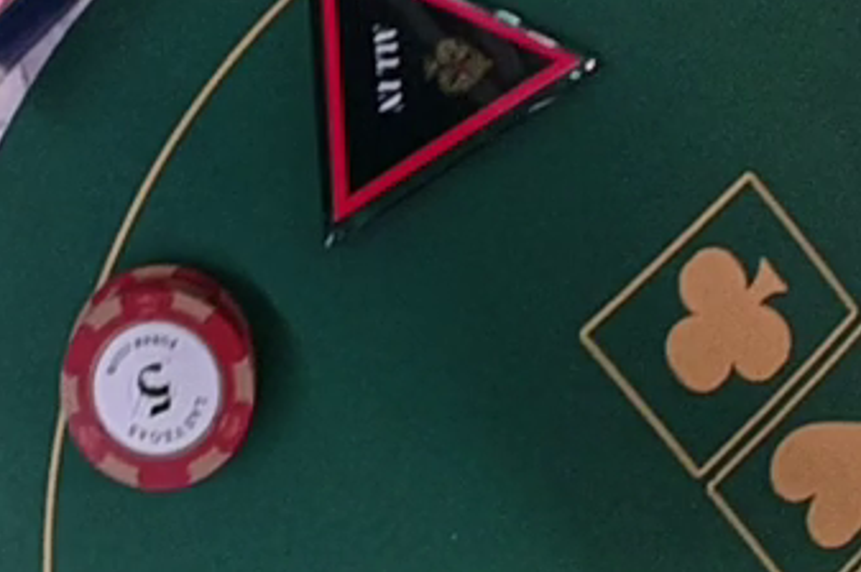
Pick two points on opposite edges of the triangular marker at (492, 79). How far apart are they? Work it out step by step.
Physical size: about 5.7 cm
Edges: (320, 92), (587, 73)
Size in the image = sqrt((587 - 320)^2 + (92 - 73)^2) = 268 px
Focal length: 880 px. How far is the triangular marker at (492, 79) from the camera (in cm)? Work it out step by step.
Distance = focal length * physical size / size in the image = 880 * 5.7 / 268 = 18.7 cm
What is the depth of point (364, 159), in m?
0.18
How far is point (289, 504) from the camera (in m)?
0.18
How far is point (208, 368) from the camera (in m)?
0.17
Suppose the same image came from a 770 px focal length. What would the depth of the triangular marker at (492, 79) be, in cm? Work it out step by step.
Distance = focal length * physical size / size in the image = 770 * 5.7 / 268 = 16.4 cm
